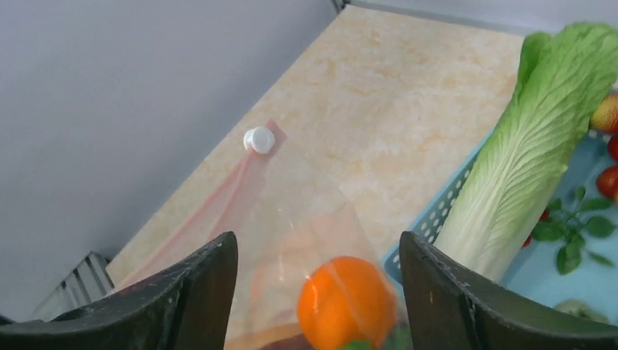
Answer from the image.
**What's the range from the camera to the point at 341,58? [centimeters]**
73 centimeters.

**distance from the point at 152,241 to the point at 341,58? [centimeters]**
48 centimeters.

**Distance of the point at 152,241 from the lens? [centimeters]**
69 centimeters.

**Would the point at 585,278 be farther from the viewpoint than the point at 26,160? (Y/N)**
N.

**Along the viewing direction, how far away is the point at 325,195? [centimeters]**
56 centimeters.

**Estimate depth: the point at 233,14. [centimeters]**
74 centimeters.

